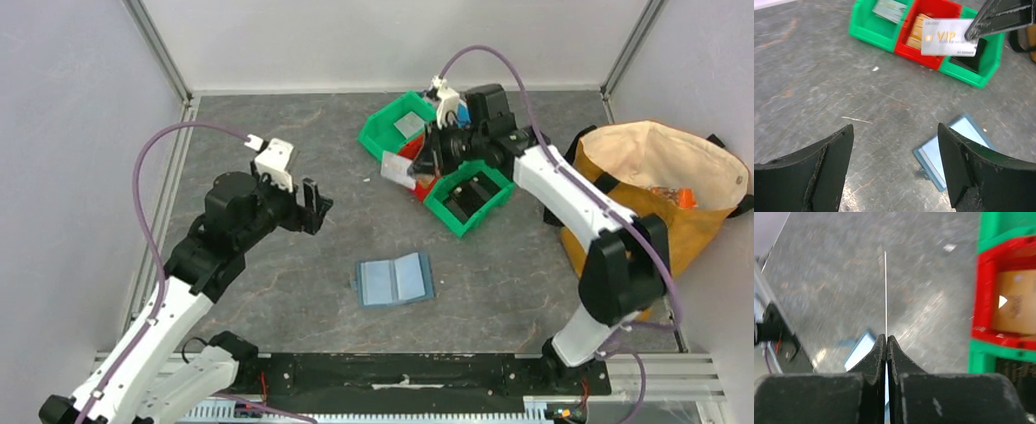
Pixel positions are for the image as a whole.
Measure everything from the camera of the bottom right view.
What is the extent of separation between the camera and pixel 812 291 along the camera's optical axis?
48.7 cm

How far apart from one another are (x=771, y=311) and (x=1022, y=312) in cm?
63.0

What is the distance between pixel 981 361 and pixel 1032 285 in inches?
4.87

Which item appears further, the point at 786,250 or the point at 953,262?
the point at 786,250

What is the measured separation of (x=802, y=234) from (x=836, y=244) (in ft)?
0.468

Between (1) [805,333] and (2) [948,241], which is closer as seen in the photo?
(2) [948,241]

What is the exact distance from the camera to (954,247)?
316 mm

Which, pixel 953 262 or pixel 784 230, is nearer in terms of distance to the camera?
pixel 953 262

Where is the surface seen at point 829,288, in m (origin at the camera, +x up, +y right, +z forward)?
(0.071, -0.161, 0.455)

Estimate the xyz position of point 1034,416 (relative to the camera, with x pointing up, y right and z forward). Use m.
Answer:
(-0.129, 0.183, 0.250)

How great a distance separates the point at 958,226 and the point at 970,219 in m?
0.021

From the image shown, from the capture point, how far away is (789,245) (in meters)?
0.542

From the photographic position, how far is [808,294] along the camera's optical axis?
495 mm

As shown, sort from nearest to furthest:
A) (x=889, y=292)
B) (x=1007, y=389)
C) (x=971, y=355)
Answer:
1. (x=1007, y=389)
2. (x=971, y=355)
3. (x=889, y=292)

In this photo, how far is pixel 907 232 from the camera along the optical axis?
0.358 metres

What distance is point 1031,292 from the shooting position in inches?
10.03

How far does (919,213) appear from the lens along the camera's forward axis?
0.348 metres

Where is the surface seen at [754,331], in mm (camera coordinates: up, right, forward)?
(-33, -352, 455)

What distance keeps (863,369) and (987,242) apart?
0.251 m

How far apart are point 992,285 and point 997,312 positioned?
0.153ft

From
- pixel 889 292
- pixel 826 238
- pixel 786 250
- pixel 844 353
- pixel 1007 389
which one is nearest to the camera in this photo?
pixel 1007 389

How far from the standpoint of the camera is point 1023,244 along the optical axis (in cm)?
20.5

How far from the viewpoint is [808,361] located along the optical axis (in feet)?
1.584
